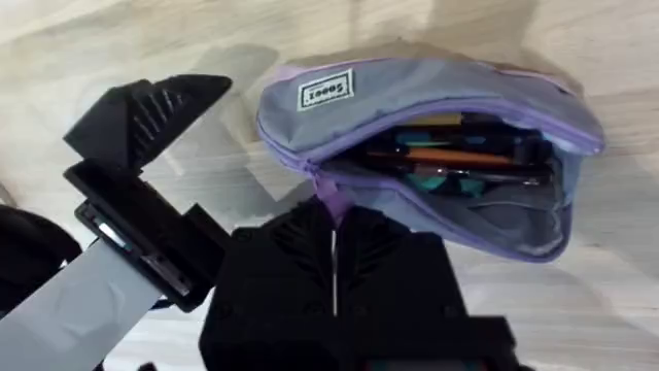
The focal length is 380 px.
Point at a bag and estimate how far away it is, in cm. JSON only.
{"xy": [331, 106], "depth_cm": 23.3}
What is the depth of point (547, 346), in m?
0.355
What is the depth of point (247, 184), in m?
0.371
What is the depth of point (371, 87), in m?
0.225
